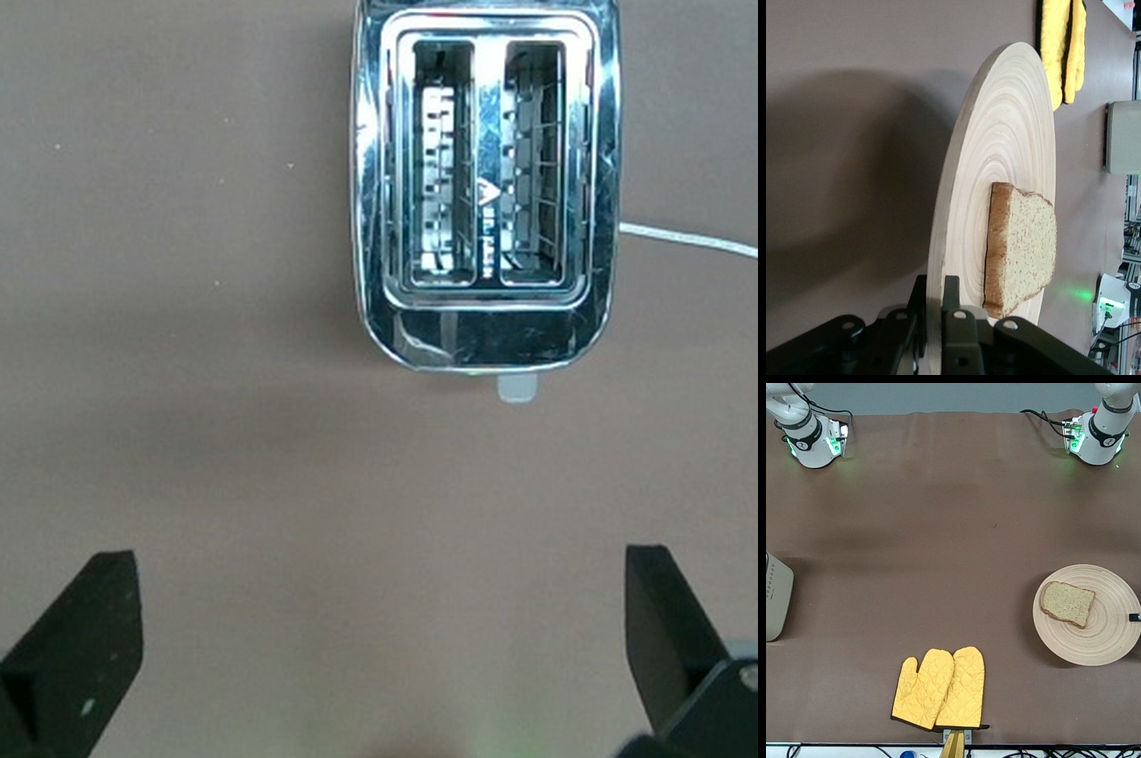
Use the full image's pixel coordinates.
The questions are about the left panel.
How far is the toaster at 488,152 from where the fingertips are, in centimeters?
33.9
